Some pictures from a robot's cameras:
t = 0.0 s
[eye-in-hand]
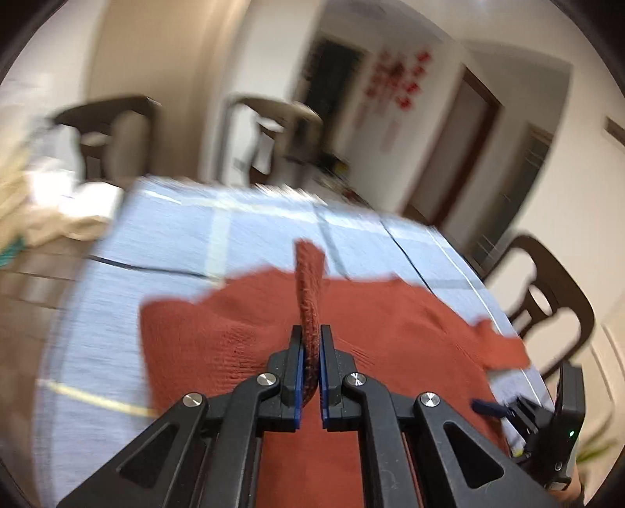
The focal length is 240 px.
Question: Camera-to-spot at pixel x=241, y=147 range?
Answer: approximately 38.9 inches

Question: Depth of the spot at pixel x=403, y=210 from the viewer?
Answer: approximately 94.9 inches

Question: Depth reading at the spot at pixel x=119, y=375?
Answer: approximately 5.5 inches

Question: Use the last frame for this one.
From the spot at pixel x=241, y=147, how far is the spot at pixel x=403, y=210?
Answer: approximately 77.1 inches

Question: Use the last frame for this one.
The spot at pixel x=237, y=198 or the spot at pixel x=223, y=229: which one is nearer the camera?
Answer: the spot at pixel x=223, y=229

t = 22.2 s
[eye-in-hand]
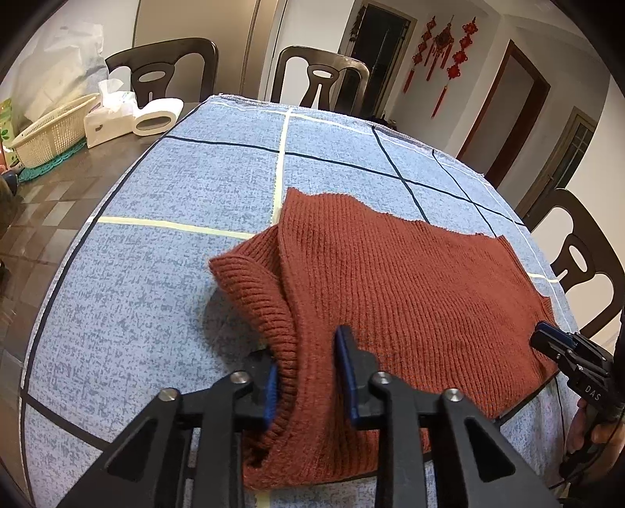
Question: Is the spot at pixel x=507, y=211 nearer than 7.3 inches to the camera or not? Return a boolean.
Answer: false

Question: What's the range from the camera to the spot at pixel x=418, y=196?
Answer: approximately 11.1 inches

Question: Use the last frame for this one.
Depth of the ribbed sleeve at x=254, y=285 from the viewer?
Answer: approximately 4.4 inches

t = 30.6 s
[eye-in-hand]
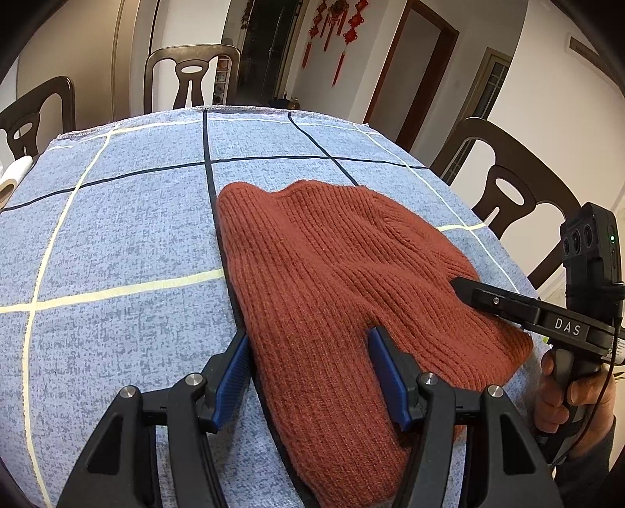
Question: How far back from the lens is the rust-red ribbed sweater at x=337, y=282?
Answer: approximately 5.2 inches

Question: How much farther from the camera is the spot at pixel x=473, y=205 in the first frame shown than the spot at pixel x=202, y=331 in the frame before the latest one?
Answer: 87.9 inches

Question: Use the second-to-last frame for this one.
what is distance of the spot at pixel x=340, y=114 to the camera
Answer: approximately 15.3 inches

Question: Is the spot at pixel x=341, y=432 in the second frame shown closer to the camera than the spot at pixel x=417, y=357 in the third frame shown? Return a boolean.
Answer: true

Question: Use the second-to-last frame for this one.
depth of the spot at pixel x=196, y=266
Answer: approximately 5.7 inches

